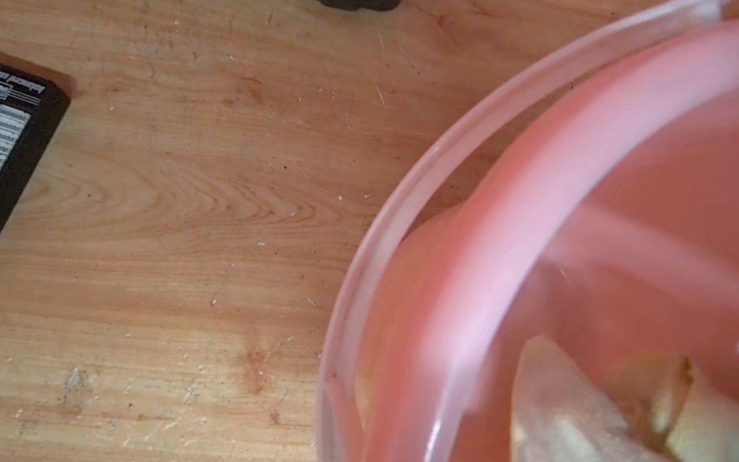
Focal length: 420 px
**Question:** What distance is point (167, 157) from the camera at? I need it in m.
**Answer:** 0.295 m

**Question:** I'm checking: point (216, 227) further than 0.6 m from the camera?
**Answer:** no

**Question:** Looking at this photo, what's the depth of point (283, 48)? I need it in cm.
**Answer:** 32.6 cm

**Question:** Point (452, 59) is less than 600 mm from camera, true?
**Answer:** yes

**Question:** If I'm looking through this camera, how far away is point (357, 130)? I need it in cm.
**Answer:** 31.5 cm

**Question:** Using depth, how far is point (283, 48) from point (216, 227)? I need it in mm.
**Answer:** 136 mm

